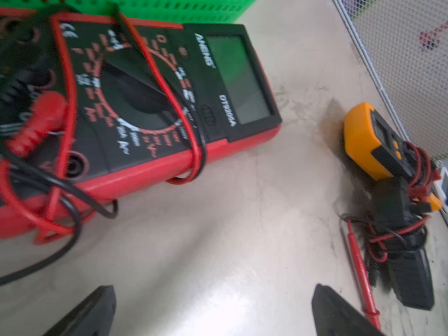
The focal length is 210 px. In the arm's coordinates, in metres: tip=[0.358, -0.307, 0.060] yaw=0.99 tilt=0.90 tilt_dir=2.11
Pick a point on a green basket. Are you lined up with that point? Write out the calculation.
Green basket: at (184, 10)
Spot straight below the gripper: (185, 284)
Offset right in the image ≈ -0.020 m
Offset up in the image ≈ 0.167 m
Image right, in the arm's axes = (cos(yaw), sin(yaw)) = (cos(0.99), sin(0.99)) = (0.549, 0.836)
Image up, in the arm's axes = (-sin(yaw), cos(yaw)) = (-0.836, 0.549)
Move = offset right · image right + offset up · image up = -0.020 · (0.549, 0.836) + 0.167 · (-0.836, 0.549) = (-0.151, 0.075) m
New position = tip + move = (0.358, -0.307) + (-0.151, 0.075) = (0.207, -0.232) m
Length of the move = √((-0.151)² + 0.075²) = 0.169 m
Lined up (within 0.02 m)? 0.169 ≥ 0.02, so no
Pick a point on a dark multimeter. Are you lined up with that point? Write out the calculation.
Dark multimeter: at (130, 145)
Spot straight below the gripper: (185, 284)
Offset right in the image ≈ -0.043 m
Offset up in the image ≈ 0.062 m
Image right, in the arm's axes = (cos(yaw), sin(yaw)) = (cos(0.99), sin(0.99)) = (0.549, 0.836)
Image up, in the arm's axes = (-sin(yaw), cos(yaw)) = (-0.836, 0.549)
Move = offset right · image right + offset up · image up = -0.043 · (0.549, 0.836) + 0.062 · (-0.836, 0.549) = (-0.075, -0.002) m
New position = tip + move = (0.358, -0.307) + (-0.075, -0.002) = (0.283, -0.309) m
Length of the move = √((-0.075)² + (-0.002)²) = 0.075 m
Lined up (within 0.02 m)? 0.075 ≥ 0.02, so no
